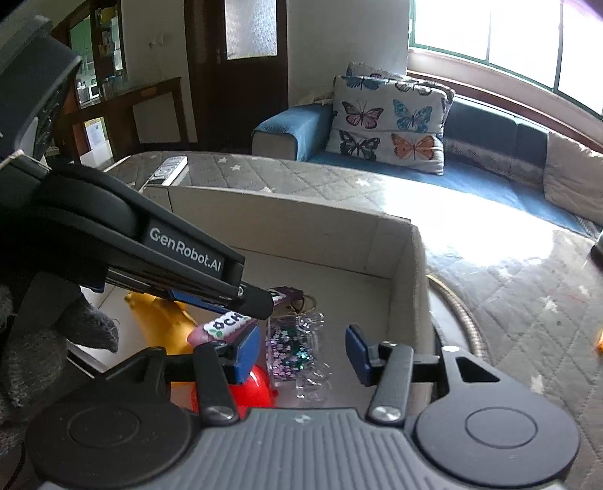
The estimated distance from the surface at column 156, row 113 to the red ball seen at column 257, row 387 is 2.709 meters.
The red ball seen at column 257, row 387 lies at roughly 0.160 meters from the camera.
The segment joining the surface at column 282, row 189 and the surface at column 497, row 279 has a length of 0.315 meters.
Between the surface at column 497, row 279 and the surface at column 498, row 415, the greater distance from the camera belongs to the surface at column 497, row 279.
